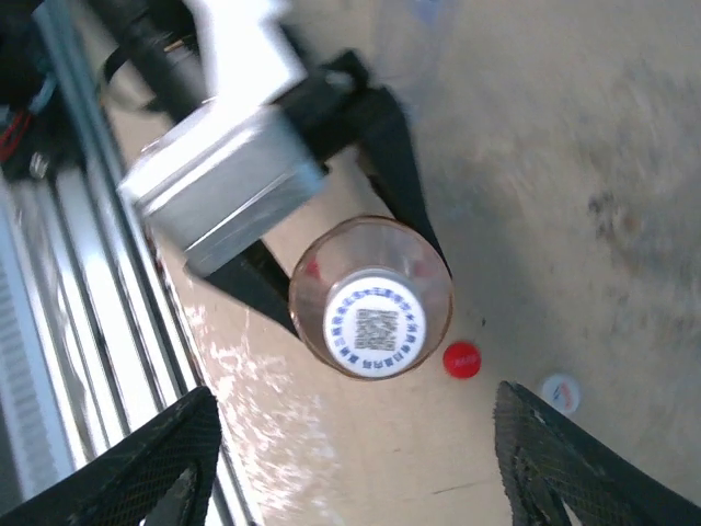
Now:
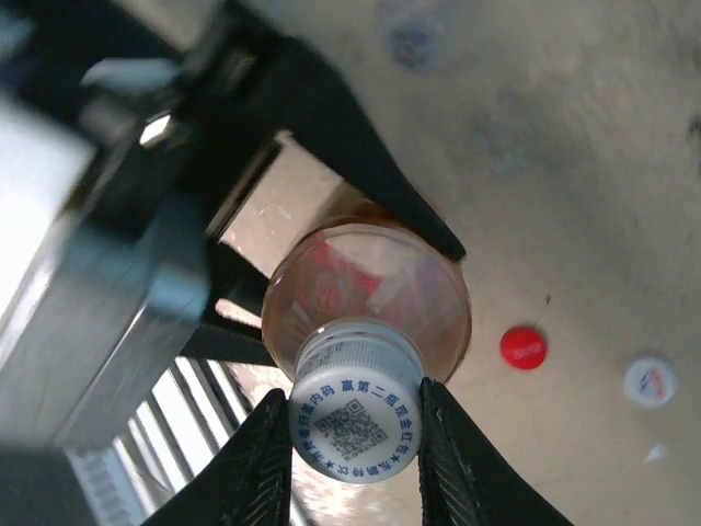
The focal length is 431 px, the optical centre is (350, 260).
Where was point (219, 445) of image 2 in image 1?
hidden
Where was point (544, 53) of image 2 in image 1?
[489, 136]
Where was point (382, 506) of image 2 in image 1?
[328, 501]
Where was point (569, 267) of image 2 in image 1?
[501, 298]
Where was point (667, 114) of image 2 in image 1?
[574, 193]
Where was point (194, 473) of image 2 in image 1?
hidden
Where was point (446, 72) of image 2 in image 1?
[415, 138]
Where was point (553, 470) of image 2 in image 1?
[482, 471]
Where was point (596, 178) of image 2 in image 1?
[523, 231]
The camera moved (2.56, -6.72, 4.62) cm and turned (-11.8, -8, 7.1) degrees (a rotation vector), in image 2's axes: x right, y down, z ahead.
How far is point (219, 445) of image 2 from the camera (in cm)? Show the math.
Match in image 1: hidden, so can't triangulate
Estimated depth ≈ 33.2 cm
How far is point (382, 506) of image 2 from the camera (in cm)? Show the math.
Match in image 1: (328, 501)
Lens distortion: small
Corrected for the turn = (328, 501) rotated by (11.8, 8, -7.1) degrees = (410, 394)
Shift in y = 394 − 506 = -112 px
Pixels from centre = 394 − 260 = 134 px
Depth = (focal length × move down − pixels from centre × move ahead) ÷ shift = (431 × (-6.72) − 134 × 4.62) ÷ (-112) = (-2896.32 − 619.08) ÷ (-112) = -3515.4 ÷ (-112) = 31.4 cm
